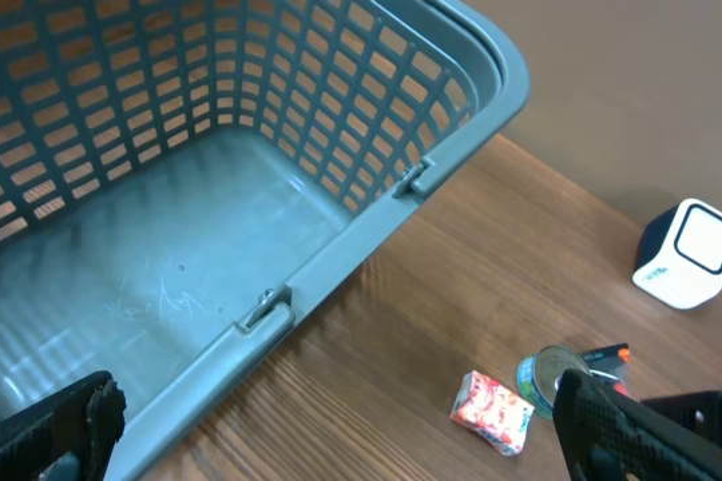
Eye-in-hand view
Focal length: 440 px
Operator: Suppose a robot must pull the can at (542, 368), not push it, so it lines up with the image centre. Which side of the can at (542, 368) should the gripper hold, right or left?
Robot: Left
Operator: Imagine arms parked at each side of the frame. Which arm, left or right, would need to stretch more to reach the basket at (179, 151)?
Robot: Right
